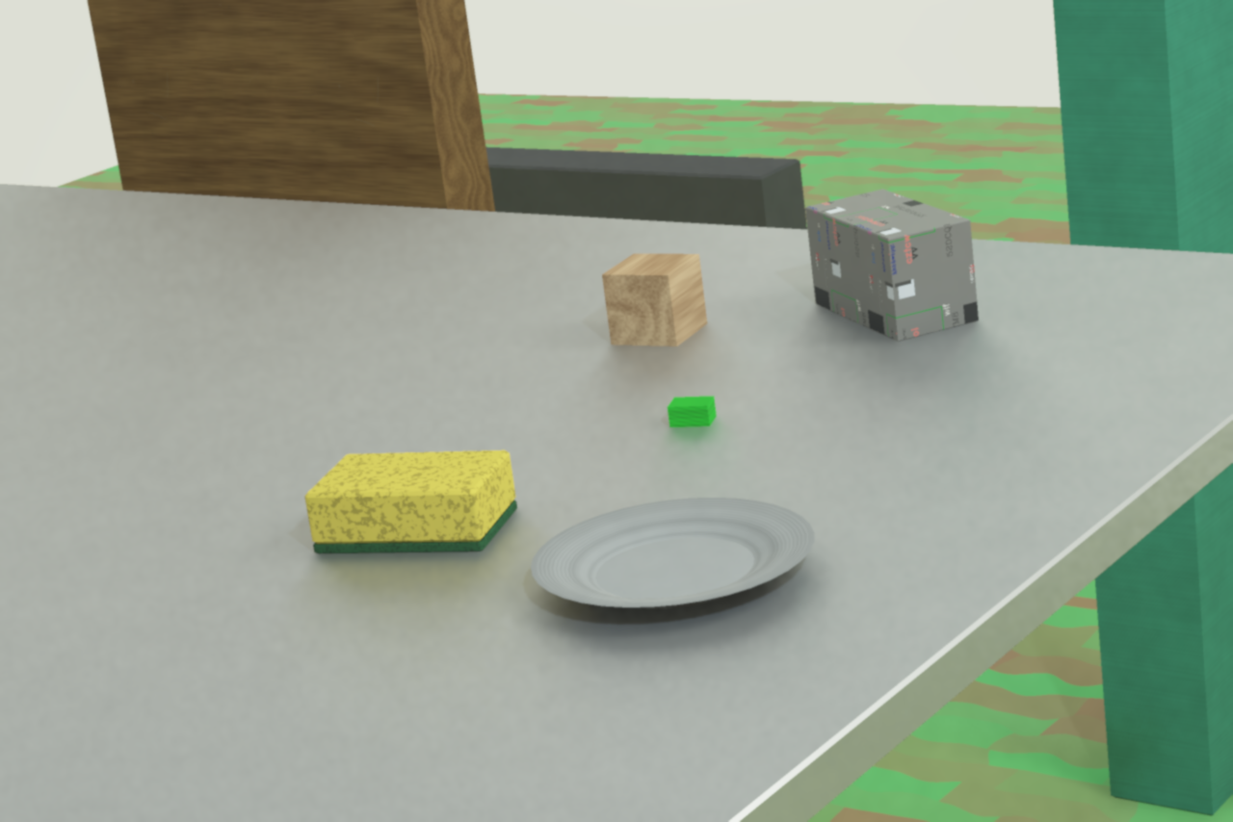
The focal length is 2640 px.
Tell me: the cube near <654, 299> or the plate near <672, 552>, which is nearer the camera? plate
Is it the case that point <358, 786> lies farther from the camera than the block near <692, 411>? No
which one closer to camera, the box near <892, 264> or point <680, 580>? point <680, 580>
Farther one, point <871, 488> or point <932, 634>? point <871, 488>
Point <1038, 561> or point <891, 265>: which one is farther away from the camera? point <891, 265>
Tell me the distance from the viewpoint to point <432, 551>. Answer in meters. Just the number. 1.5
